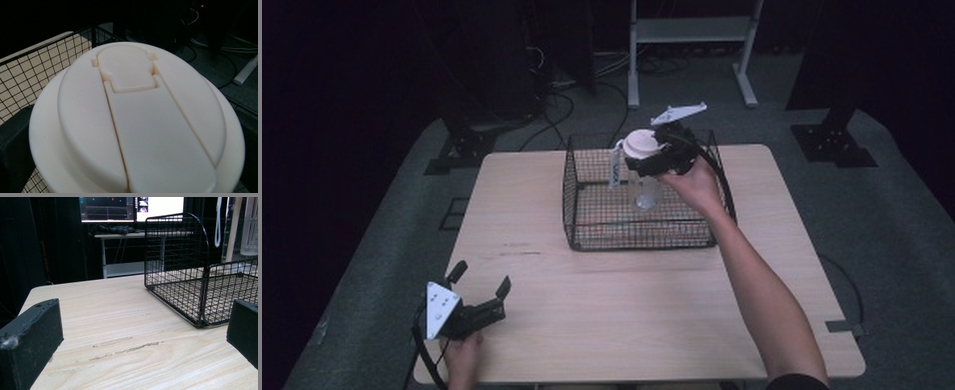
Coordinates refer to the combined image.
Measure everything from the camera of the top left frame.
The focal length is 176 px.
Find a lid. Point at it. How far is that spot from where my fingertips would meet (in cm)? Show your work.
Where the fingertips would meet: pixel (123, 106), depth ≈ 11.2 cm
Lid: pixel (136, 121), depth ≈ 6.0 cm
Forward = object depth - fingertip depth = 6.0 - 11.2 = -5.2 cm
Right of the fingertips ≈ 0.0 cm
Down from the fingertips ≈ 0.2 cm
Distance = sqrt(forward^2 + right^2 + down^2) = sqrt((-5.2)^2 + 0.0^2 + 0.2^2) = 5.2 cm
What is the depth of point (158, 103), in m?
0.065
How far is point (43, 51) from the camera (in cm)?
47.2
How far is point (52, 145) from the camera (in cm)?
6.3
